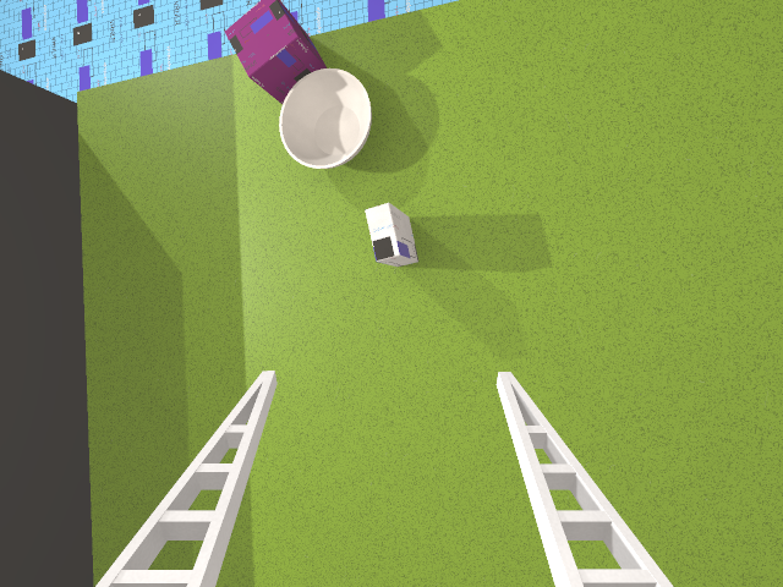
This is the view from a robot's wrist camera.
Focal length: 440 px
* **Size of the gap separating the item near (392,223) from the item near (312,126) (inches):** 3 inches
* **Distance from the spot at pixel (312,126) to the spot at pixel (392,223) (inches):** 7 inches
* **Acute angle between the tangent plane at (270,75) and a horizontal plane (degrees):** 90°
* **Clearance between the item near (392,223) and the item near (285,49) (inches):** 7 inches
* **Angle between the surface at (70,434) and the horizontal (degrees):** 90°
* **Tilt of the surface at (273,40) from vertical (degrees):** 90°
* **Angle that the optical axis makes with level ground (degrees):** 74°
